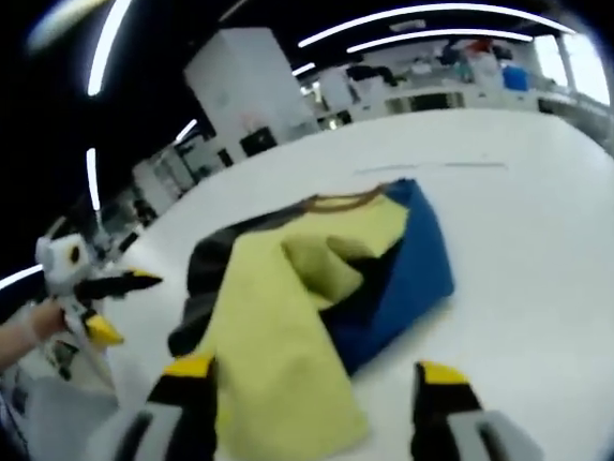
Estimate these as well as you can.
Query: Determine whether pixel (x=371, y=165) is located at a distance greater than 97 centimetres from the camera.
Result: No.
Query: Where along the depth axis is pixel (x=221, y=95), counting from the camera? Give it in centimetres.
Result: 251.3
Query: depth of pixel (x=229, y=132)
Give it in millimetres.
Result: 2835
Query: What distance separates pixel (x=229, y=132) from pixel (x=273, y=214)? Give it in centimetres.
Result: 298.2
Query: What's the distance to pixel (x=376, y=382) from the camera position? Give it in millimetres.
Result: 122
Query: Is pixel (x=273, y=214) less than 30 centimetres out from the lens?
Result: No.
